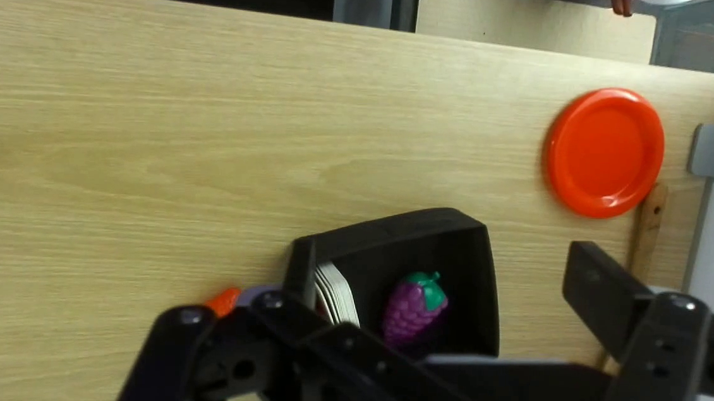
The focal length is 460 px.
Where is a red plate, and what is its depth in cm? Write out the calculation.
Location: (605, 137)
Edge pixels: (604, 89), (604, 217)
Apparent size = 217 - 89 = 128 px
Actual size ≈ 13.3 cm
Depth = focal length × actual size / apparent size = 460 × 13.3 / 128 = 47.8 cm
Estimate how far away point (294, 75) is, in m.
0.399
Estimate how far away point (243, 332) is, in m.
0.112
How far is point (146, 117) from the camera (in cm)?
37.8
